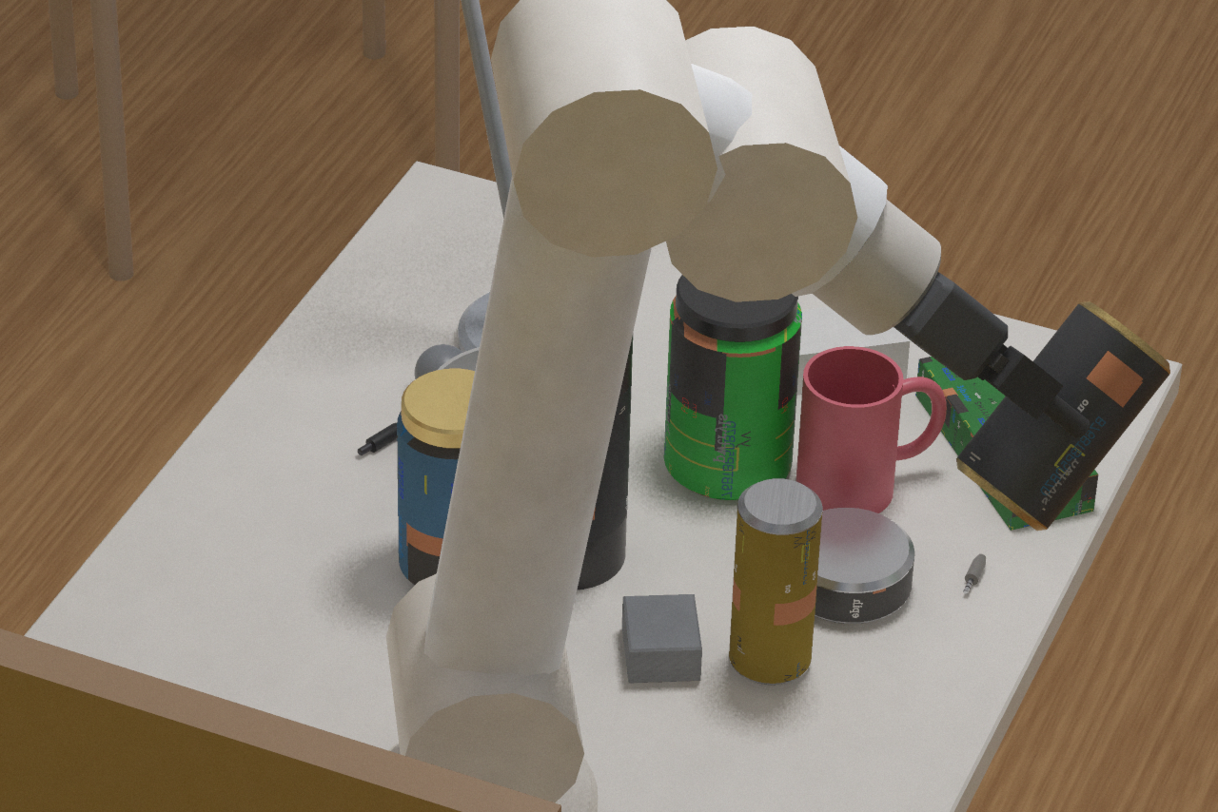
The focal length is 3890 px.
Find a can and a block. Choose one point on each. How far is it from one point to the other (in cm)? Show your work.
Can: at (862, 567), depth ≈ 252.8 cm
Block: at (661, 638), depth ≈ 247.7 cm
Difference across the image ≈ 13.8 cm
Depth difference = 252.8 - 247.7 = 5.1 cm
Total distance = √(difference across the image² + depth difference²) = √(13.8² + 5.1²) = 14.7 cm
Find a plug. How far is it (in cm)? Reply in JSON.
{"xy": [974, 571], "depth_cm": 256.7}
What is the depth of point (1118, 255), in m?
4.49
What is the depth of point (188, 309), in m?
4.36
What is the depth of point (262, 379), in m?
2.73
